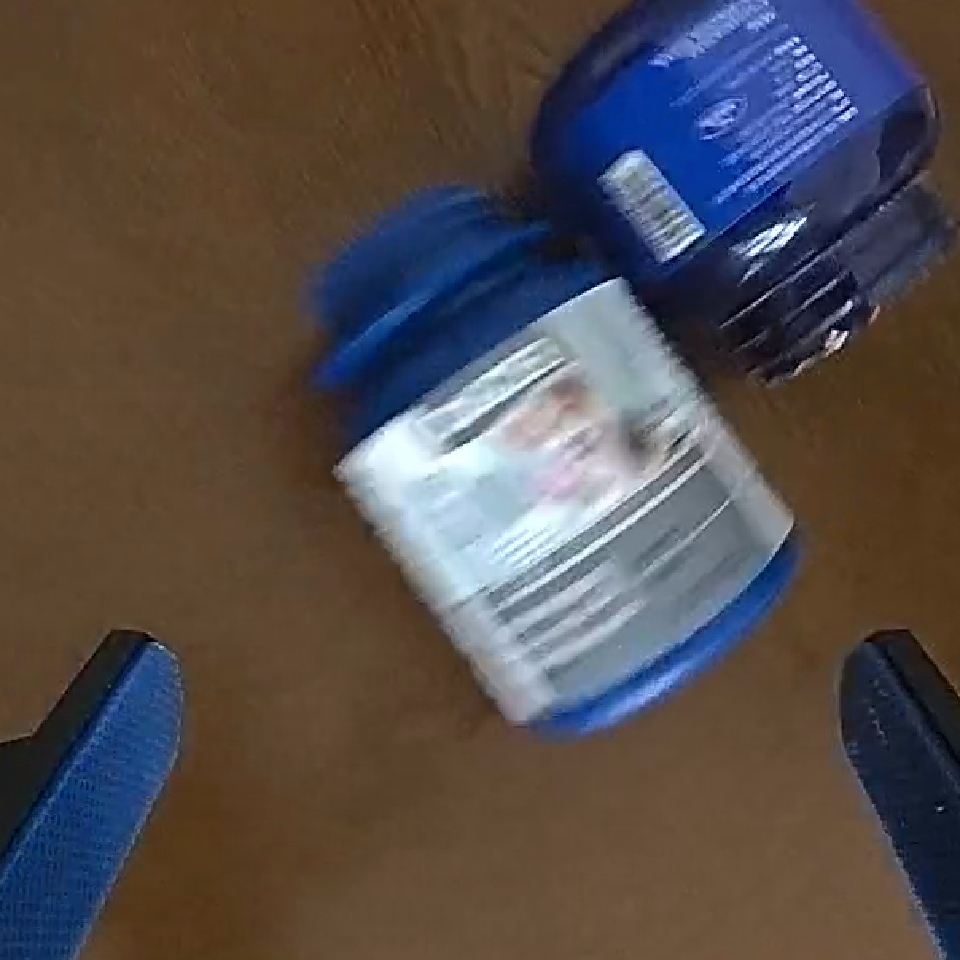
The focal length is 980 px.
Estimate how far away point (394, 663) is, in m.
0.193
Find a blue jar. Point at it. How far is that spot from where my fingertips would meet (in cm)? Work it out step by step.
Where the fingertips would meet: at (526, 636), depth ≈ 12.9 cm
Blue jar: at (548, 475), depth ≈ 16.0 cm
Forward = object depth - fingertip depth = 16.0 - 12.9 = 3.1 cm
Right of the fingertips ≈ 0.4 cm
Down from the fingertips ≈ -1.9 cm
Total distance = √(forward² + right² + down²) = √(3.1² + 0.4² + (-1.9)²) = 3.7 cm
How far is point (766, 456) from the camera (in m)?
0.240
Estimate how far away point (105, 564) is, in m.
0.180
